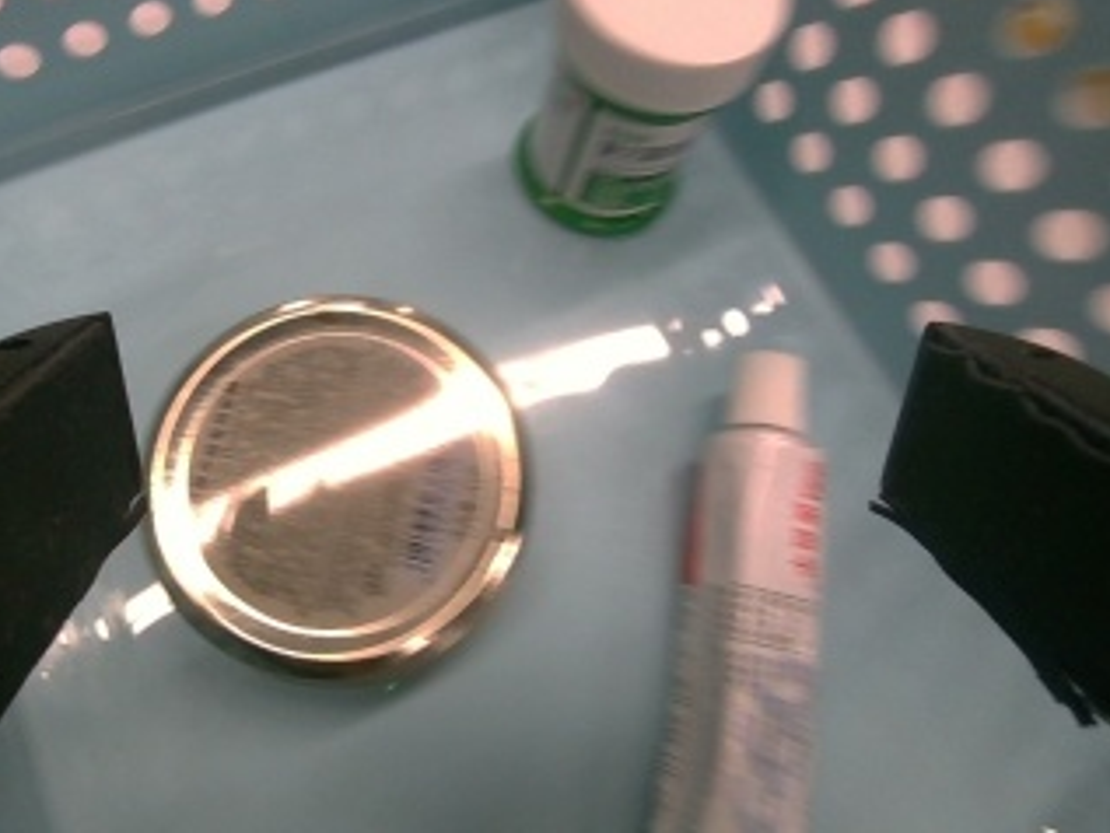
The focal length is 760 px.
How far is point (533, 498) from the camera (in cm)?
15.8
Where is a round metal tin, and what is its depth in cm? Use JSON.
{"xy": [334, 488], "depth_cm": 13.3}
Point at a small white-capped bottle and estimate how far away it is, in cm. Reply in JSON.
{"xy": [628, 99], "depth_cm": 13.9}
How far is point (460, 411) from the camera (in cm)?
13.9
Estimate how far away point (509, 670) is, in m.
0.148
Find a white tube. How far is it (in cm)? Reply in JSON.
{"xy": [747, 586], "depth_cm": 13.4}
